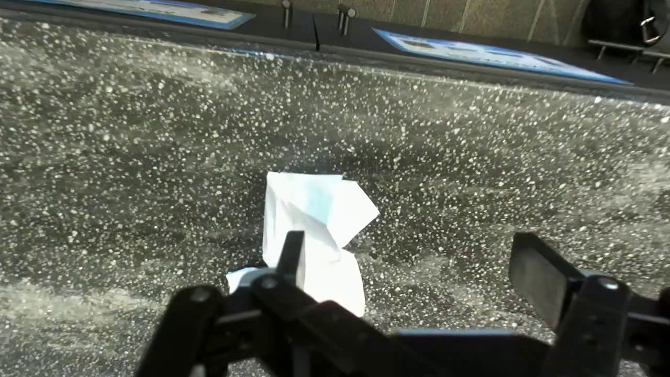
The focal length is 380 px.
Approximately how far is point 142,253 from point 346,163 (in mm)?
164

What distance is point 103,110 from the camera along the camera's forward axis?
0.765 feet

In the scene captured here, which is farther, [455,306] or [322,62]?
[455,306]

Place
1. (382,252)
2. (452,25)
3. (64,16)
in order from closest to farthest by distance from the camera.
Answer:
(64,16) < (382,252) < (452,25)

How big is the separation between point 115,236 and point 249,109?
138mm

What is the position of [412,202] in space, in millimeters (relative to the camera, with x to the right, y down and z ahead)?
(55, 8, 278)

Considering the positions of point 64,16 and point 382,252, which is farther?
point 382,252

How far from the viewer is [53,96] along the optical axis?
22.8 cm

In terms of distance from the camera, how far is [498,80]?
9.61 inches

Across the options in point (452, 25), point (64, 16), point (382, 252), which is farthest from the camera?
point (452, 25)

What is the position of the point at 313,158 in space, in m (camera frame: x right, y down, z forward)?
(-0.015, -0.022, 0.256)

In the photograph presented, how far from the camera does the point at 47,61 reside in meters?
0.22

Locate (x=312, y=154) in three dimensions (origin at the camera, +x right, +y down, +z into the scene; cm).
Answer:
(-1.6, -2.4, 25.4)

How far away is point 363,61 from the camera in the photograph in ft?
0.77

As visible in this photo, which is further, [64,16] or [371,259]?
[371,259]

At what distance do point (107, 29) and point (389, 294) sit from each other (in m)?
0.27

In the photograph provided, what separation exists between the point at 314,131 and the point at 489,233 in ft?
0.52

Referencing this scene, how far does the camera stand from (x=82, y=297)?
11.70 inches

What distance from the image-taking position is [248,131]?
244 mm

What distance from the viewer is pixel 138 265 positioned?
0.29 m

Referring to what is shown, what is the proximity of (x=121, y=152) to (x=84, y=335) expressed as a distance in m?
0.17

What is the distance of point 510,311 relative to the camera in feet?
1.12

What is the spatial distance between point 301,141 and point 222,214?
0.08 metres
